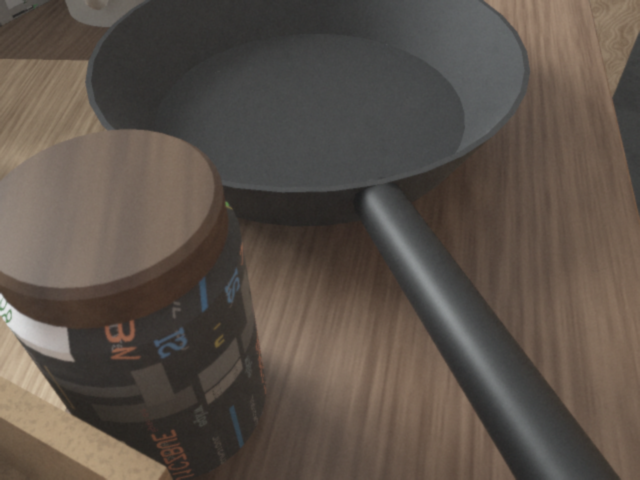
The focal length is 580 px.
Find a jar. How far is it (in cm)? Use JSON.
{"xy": [135, 294], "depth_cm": 13.4}
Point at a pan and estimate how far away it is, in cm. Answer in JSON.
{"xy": [349, 127], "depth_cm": 34.2}
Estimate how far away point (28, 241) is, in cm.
14.0
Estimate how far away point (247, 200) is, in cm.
26.1
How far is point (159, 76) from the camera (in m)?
0.368
